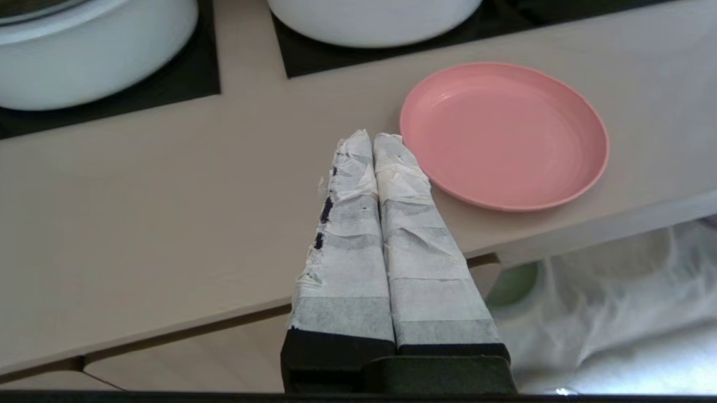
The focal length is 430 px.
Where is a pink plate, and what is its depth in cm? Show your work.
Position in the image: (505, 134)
Edge pixels: (400, 118), (608, 156)
Apparent size = √((608 − 400)² + (156 − 118)²) = 211 px
Physical size ≈ 19.6 cm
Depth = focal length × physical size ÷ apparent size = 430 × 19.6 ÷ 211 = 39.9 cm
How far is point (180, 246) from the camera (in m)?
0.391
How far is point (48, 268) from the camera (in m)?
0.387
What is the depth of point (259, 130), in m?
0.475
